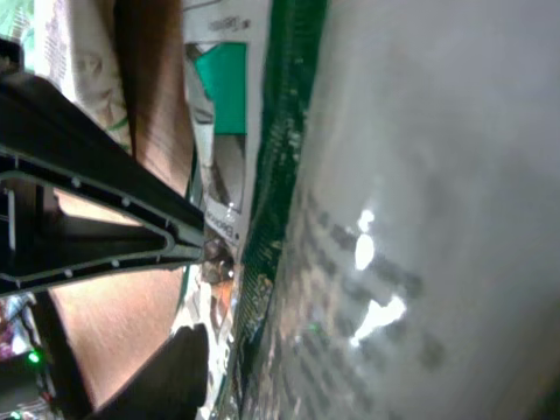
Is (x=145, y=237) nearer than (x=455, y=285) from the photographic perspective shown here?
No

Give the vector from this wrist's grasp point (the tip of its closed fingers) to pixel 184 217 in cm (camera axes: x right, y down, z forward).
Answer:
(-2.6, -3.2, 3.2)

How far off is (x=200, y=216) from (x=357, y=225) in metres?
0.072

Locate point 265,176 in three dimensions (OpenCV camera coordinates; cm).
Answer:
(-0.4, -0.9, 9.8)

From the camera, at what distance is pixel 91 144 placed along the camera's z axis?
11.7 cm

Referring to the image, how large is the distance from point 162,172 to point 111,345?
0.188 meters

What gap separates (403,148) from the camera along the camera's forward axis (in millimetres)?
68

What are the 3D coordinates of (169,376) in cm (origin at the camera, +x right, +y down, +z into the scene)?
(-2.0, 3.0, 6.8)

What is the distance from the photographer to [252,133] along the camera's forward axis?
0.103 metres

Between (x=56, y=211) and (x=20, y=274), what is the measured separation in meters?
0.031

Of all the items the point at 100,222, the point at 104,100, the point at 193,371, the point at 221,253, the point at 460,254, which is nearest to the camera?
the point at 460,254

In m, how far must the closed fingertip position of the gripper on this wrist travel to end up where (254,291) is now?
0.015

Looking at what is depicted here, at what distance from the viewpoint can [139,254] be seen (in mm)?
130

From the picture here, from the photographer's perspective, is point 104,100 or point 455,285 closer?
point 455,285

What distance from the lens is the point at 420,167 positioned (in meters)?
0.066

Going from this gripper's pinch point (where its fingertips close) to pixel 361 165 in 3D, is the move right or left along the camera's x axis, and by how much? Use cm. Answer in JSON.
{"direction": "right", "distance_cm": 2.2}

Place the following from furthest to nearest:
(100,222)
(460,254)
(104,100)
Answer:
(104,100)
(100,222)
(460,254)

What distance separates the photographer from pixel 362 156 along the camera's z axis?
2.96 inches

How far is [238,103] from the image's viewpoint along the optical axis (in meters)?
0.103

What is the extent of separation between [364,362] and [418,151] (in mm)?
41

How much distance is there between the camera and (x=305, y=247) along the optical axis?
88mm

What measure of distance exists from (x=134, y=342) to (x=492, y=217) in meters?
0.233

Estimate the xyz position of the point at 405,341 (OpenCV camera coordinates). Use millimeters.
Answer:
(22, 23, 68)

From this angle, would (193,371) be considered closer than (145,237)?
Yes

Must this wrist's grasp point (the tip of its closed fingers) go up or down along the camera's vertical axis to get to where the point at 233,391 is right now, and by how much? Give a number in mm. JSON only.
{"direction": "down", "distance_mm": 21}

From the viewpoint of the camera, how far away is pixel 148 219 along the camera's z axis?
4.84 inches

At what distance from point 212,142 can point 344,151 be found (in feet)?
0.156
